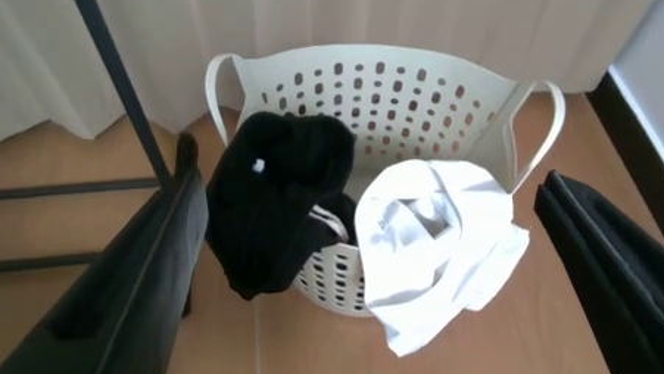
Of pixel 379,233 and pixel 19,139, the shallower in depth is pixel 379,233.
Pixel 276,228 lies at roughly 54.7 cm from the camera.
The range from the camera to pixel 420,292 is 56.0 cm.
The estimated depth of pixel 253,212 from the camera is 57.1 cm.
The distance between the lens and pixel 415,217 is 63.4 cm.
